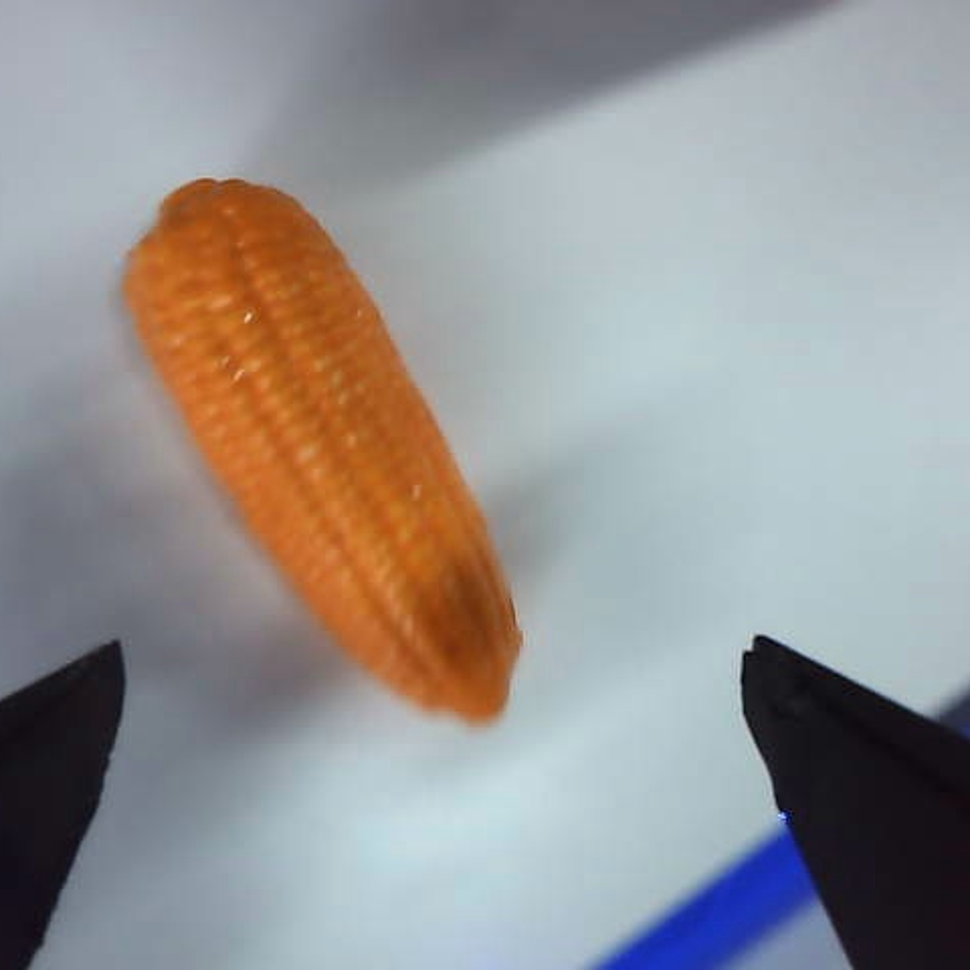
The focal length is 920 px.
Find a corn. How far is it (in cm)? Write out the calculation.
Position in the image: (318, 443)
Edge pixels: (181, 189), (480, 724)
Apparent size = sqrt((480 - 181)^2 + (724 - 189)^2) = 613 px
Actual size: about 13.5 cm
Depth = focal length * actual size / apparent size = 920 * 13.5 / 613 = 20.3 cm
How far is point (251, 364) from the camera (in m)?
0.187
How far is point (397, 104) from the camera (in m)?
0.257
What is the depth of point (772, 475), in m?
0.262
